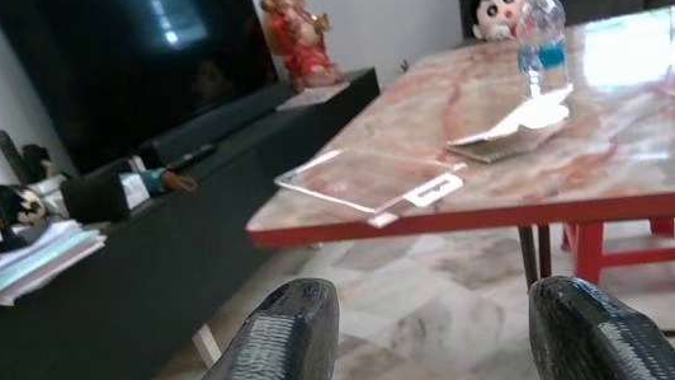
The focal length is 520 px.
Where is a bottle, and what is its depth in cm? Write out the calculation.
Position in the image: (542, 19)
Endpoints: (516, 35), (563, 33)
Span in the image = sqrt((563 - 516)**2 + (35 - 33)**2) = 47 px
Physical span ~ 5.3 cm
Distance from the camera = focal length * physical span / span in the image = 520 * 5.3 / 47 = 58.6 cm
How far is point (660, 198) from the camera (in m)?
0.379
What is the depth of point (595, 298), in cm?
8.2
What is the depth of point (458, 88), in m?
0.810
